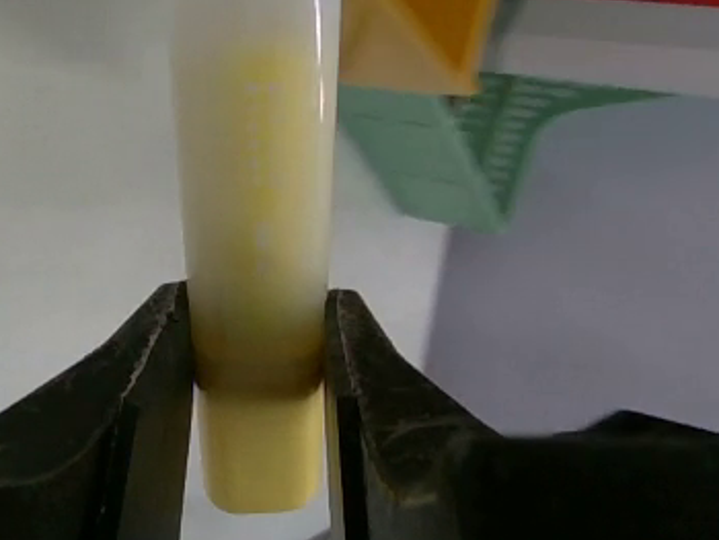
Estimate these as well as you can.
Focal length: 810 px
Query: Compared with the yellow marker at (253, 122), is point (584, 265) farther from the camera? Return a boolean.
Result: true
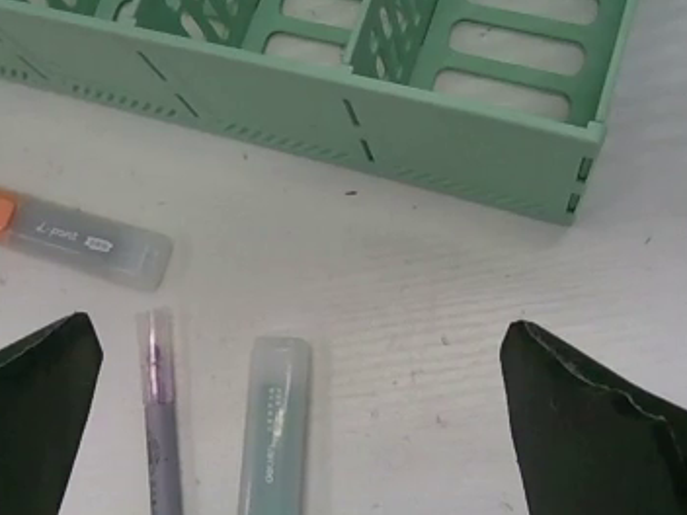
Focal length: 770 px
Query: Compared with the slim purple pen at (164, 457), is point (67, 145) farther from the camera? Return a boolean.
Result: true
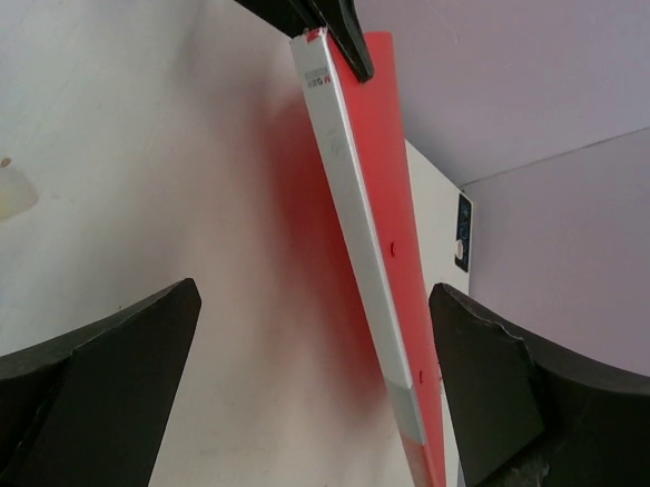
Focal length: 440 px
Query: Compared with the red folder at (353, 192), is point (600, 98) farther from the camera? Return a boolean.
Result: true
